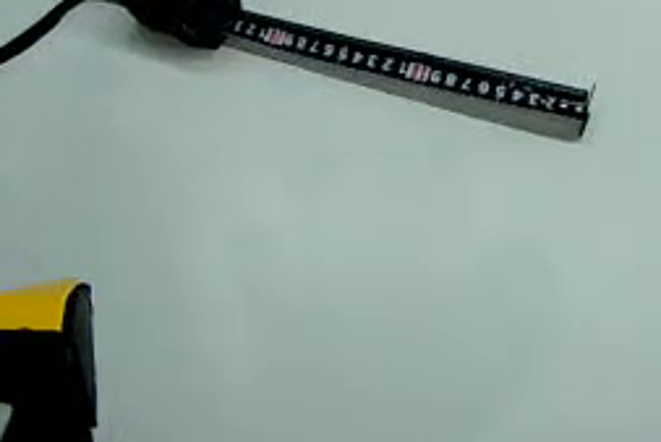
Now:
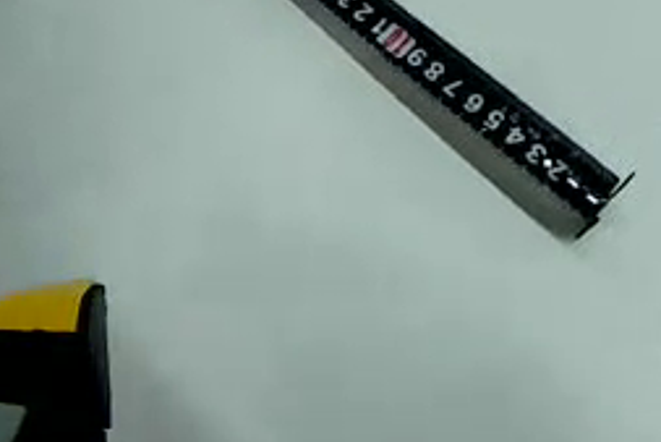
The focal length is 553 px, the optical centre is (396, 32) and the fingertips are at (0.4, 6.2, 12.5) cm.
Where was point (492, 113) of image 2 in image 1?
[497, 88]
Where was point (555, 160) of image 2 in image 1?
[546, 98]
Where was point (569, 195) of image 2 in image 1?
[565, 112]
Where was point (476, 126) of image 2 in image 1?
[493, 99]
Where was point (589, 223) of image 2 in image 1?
[583, 122]
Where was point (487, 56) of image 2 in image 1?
[474, 59]
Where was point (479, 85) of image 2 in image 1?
[481, 75]
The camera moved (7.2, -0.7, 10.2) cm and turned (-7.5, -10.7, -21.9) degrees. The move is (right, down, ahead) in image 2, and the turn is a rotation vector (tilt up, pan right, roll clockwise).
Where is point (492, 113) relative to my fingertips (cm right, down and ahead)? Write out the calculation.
Match in image 1: (497, 88)
Lens distortion: small
Corrected for the turn = (497, 88) rotated by (7.5, 10.7, 21.9) degrees = (589, 73)
Shift in x = 589 − 492 = 97 px
Pixels from centre = 589 − 396 = 193 px
Depth = (focal length × move right − pixels from centre × move ahead) / shift = (553 × 7.2 − 193 × 10.2) / 97 = (3981.6 − 1968.6) / 97 = 2013 / 97 = 20.8 cm
Right of the camera = (x − centre x) × depth / focal length = (492 − 396) × 20.8 / 553 = 3.6 cm
Down from the camera = (y − centre y) × depth / focal length = (113 − 32) × 20.8 / 553 = 3.0 cm
Offset = (right, down, depth) − fingertips = (3.6, 3.0, 20.8) − (0.4, 6.2, 12.5) = (3.2, -3.2, 8.3) cm
If I closed now, would that point be between the fingertips? no
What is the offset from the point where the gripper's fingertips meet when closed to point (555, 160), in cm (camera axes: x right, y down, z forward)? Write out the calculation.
Match in image 1: (546, 98)
Lens distortion: small
Corrected for the turn = (546, 98) rotated by (7.5, 10.7, 21.9) degrees = (634, 103)
Shift in x = 634 − 555 = 79 px
Pixels from centre = 634 − 396 = 238 px
Depth = (focal length × move right − pixels from centre × move ahead) / shift = (553 × 7.2 − 238 × 10.2) / 79 = (3981.6 − 2427.6) / 79 = 1554 / 79 = 19.7 cm
Right of the camera ≈ 5.9 cm
Down from the camera ≈ 4.8 cm
Offset = (right, down, depth) − fingertips = (5.9, 4.8, 19.7) − (0.4, 6.2, 12.5) = (5.5, -1.4, 7.2) cm
If I closed now, would that point be between the fingertips? no
